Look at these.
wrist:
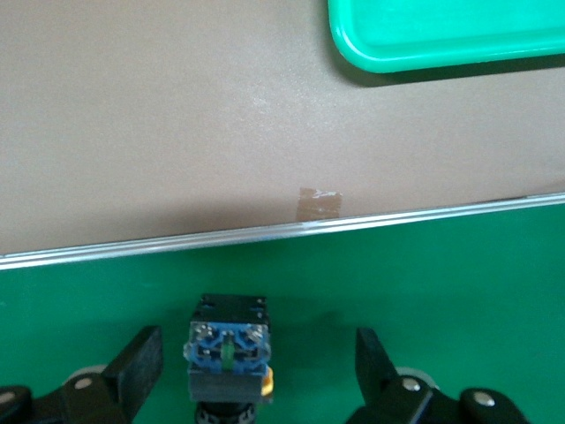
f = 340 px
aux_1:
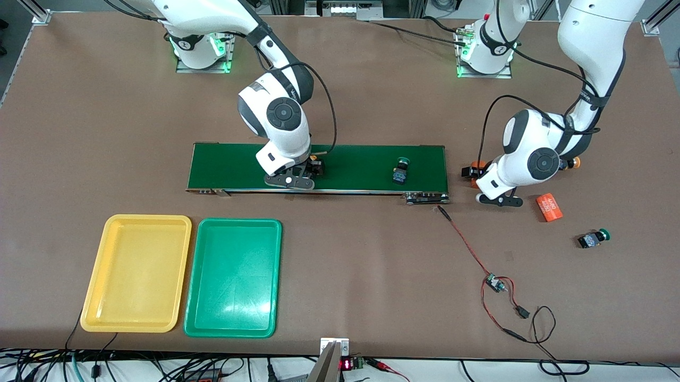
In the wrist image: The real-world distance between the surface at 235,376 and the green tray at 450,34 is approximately 0.237 meters.
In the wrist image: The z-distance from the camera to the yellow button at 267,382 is 0.141 meters.
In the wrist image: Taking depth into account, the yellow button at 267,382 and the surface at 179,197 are 0.138 meters apart.
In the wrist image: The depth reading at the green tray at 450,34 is 0.219 meters.
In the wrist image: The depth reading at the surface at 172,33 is 0.216 meters.
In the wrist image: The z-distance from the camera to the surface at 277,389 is 0.176 meters.
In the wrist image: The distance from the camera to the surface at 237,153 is 0.229 meters.
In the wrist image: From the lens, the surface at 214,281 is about 0.167 meters away.
